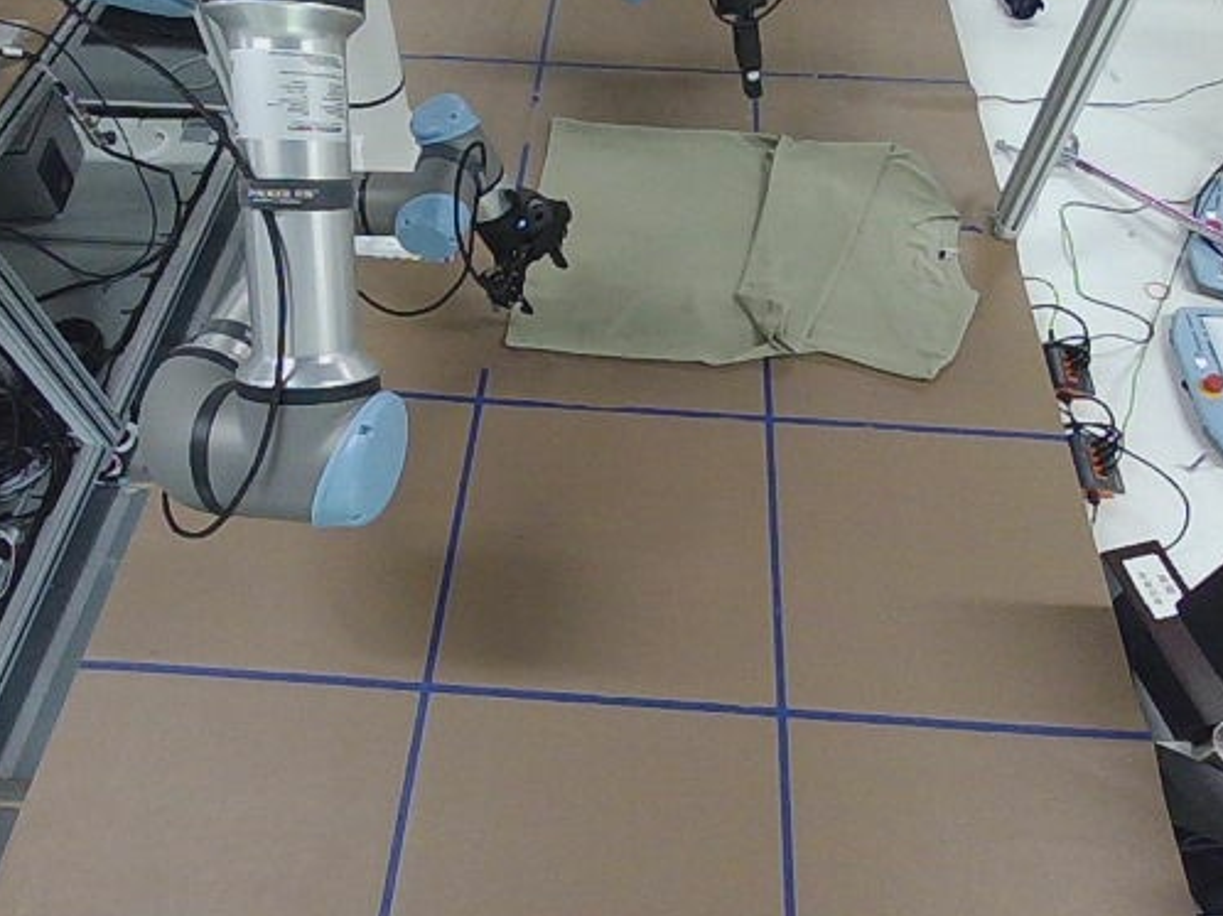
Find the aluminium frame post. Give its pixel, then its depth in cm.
(1008, 207), 138.3 cm
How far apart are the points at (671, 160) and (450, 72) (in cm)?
47.6
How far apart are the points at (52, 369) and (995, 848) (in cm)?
191.7
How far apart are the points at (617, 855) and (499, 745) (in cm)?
16.7
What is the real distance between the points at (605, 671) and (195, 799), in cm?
45.3
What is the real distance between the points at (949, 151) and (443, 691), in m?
1.233
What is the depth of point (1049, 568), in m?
1.110
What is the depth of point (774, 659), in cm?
104.1
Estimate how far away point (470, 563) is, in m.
1.111
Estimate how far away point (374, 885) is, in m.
0.908
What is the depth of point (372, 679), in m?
1.027
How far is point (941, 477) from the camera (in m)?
1.186
